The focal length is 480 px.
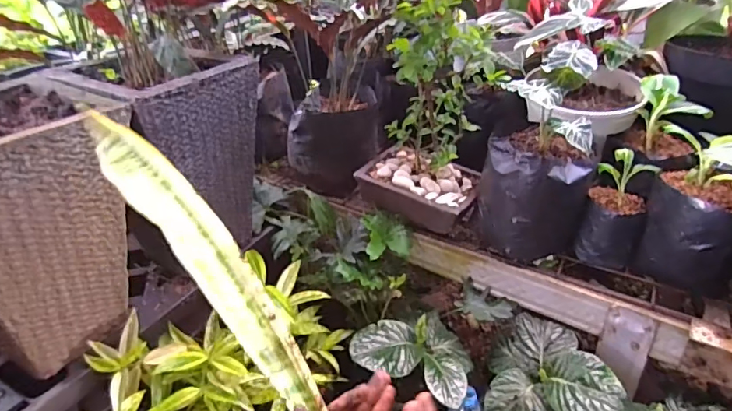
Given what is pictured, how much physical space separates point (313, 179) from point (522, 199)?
0.461m

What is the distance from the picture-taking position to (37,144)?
1.806 feet

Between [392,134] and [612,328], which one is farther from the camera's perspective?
[392,134]

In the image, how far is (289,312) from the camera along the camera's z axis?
2.707 ft

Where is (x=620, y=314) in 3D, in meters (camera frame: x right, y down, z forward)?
(0.419, 0.178, 0.777)

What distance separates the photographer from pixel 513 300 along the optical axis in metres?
0.877

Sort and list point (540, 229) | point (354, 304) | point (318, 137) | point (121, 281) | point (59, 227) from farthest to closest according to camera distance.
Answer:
point (354, 304) > point (318, 137) > point (540, 229) > point (121, 281) > point (59, 227)

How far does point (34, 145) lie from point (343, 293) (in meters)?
0.661

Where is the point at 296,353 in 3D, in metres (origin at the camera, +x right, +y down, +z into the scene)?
(-0.056, 0.119, 0.395)

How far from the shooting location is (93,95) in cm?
65.2

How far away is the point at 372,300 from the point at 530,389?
36.0 centimetres

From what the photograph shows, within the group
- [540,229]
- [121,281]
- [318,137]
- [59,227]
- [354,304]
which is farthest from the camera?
[354,304]

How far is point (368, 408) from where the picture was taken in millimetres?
383

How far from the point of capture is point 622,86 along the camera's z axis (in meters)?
1.039

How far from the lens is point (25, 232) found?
58.1 cm

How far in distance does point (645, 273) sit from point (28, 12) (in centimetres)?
142.6

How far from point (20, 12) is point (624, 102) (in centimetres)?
138.8

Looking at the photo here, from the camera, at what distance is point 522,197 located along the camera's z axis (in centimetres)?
80.2

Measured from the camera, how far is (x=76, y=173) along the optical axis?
0.604 metres

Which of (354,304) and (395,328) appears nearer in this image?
(395,328)

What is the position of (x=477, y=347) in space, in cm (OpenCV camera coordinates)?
(27.9, 35.1, 118.8)

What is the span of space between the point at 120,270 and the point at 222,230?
14.65 inches

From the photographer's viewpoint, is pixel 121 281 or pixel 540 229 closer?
pixel 121 281
